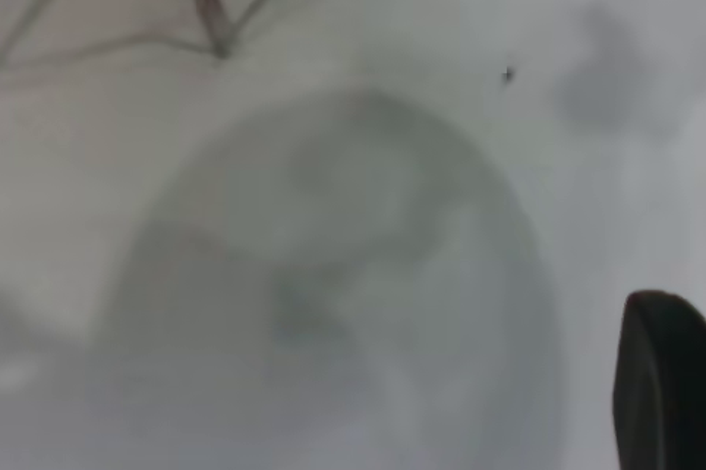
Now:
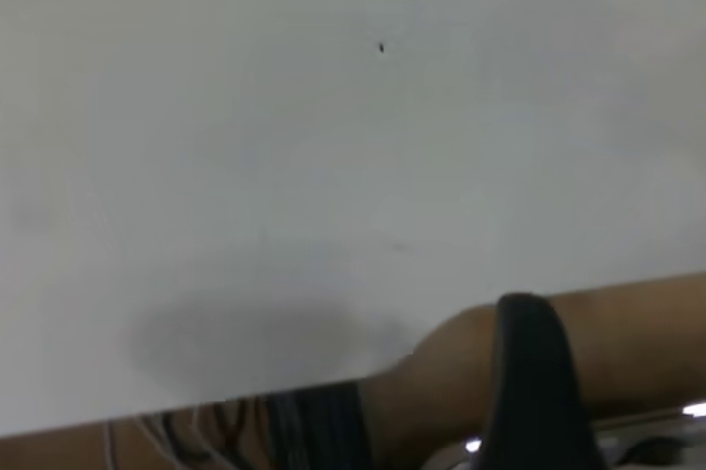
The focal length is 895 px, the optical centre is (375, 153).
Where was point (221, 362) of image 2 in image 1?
out of view
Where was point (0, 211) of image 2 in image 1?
out of view
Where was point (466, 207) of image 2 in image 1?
out of view
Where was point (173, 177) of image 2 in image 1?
out of view
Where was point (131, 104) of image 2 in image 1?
out of view
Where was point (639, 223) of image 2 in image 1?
out of view
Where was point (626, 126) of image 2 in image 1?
out of view
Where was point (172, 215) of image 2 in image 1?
out of view
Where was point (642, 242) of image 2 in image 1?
out of view
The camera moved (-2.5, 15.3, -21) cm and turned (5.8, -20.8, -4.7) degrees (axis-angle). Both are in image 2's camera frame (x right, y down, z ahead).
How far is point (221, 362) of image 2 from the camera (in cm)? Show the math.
Match in image 1: out of view, so can't triangulate
Depth by eye: about 38.3 cm
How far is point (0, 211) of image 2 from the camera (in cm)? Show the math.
Match in image 1: out of view, so can't triangulate
Depth by eye: about 38.9 cm
